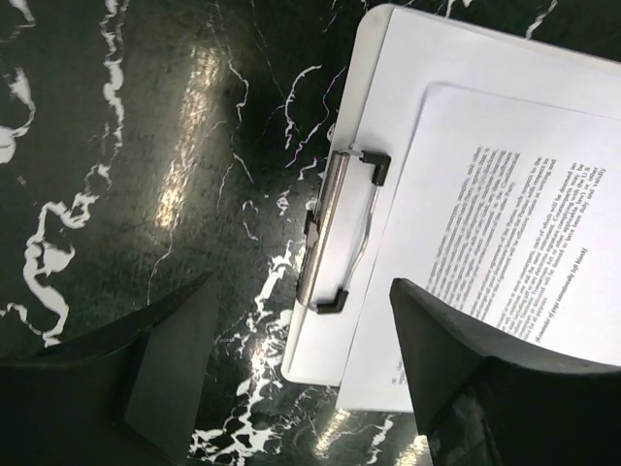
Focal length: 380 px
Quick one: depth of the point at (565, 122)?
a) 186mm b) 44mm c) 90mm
a
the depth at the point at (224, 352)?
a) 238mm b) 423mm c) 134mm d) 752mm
a
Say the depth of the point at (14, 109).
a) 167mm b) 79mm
a
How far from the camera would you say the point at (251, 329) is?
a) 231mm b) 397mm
a
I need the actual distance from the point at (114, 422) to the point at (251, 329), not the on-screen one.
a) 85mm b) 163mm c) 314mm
b
